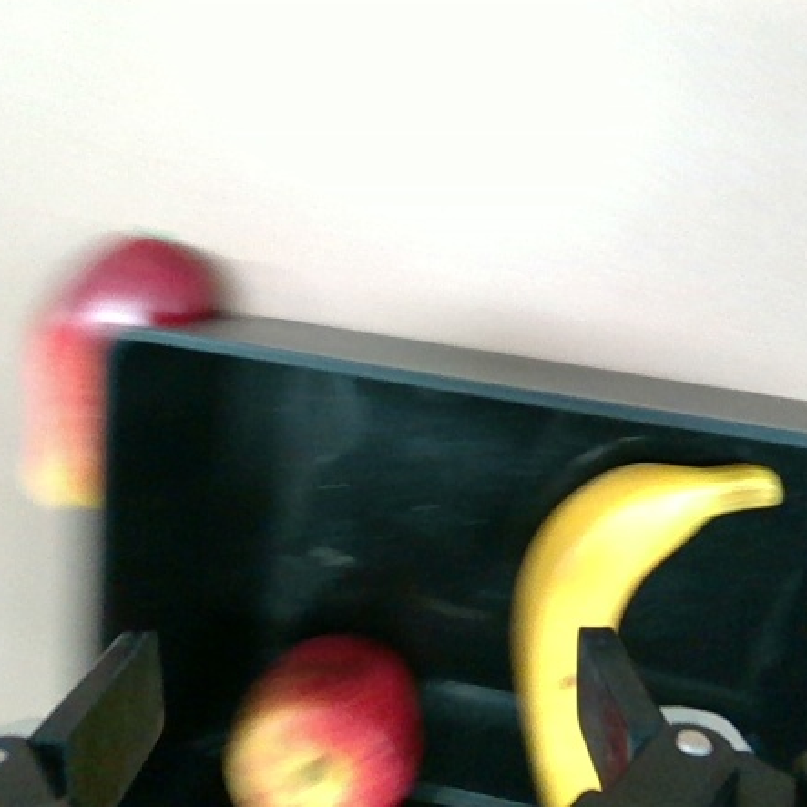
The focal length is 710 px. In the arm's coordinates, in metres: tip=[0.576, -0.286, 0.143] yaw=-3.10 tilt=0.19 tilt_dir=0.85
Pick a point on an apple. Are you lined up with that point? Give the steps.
Apple: pixel (325, 735)
Where the gripper would land: (439, 440)
Error right in the image: about -0.041 m
Error up in the image: about -0.104 m
Image right, in the arm's axes = (cos(yaw), sin(yaw)) = (cos(-3.10), sin(-3.10)) = (-0.999, -0.042)
Image up, in the arm's axes = (-sin(yaw), cos(yaw)) = (0.042, -0.999)
Move = error right * image right + error up * image up = -0.041 * (-0.999, -0.042) + (-0.104) * (0.042, -0.999) = (0.037, 0.106) m
Target = tip + move = (0.576, -0.286) + (0.037, 0.106) = (0.613, -0.180) m
Distance to move = sqrt(0.037^2 + 0.106^2) = 0.112 m
Lined up (within 0.02 m)? 0.112 >= 0.02, so no
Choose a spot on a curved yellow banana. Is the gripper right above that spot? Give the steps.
Curved yellow banana: pixel (616, 529)
Where the gripper would land: (439, 440)
Error right in the image: about 0.073 m
Error up in the image: about -0.026 m
Image right, in the arm's axes = (cos(yaw), sin(yaw)) = (cos(-3.10), sin(-3.10)) = (-0.999, -0.042)
Image up, in the arm's axes = (-sin(yaw), cos(yaw)) = (0.042, -0.999)
Move = error right * image right + error up * image up = 0.073 * (-0.999, -0.042) + (-0.026) * (0.042, -0.999) = (-0.074, 0.023) m
Target = tip + move = (0.576, -0.286) + (-0.074, 0.023) = (0.502, -0.263) m
Distance to move = sqrt((-0.074)^2 + 0.023^2) = 0.077 m
Lined up (within 0.02 m)? 0.077 >= 0.02, so no
